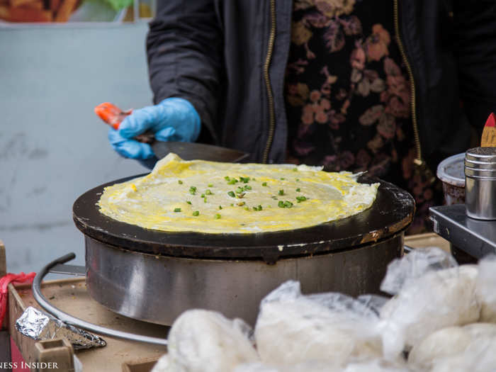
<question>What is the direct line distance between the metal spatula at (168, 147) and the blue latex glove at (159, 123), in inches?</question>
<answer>3.3 inches</answer>
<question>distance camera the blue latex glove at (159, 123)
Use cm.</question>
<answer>127.4 centimetres</answer>
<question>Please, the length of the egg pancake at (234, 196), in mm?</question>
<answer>320 millimetres</answer>
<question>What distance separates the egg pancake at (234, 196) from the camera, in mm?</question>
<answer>981 millimetres</answer>
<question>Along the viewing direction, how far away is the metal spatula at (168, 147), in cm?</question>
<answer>120.4 centimetres</answer>
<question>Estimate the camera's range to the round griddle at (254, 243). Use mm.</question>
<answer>838 millimetres</answer>
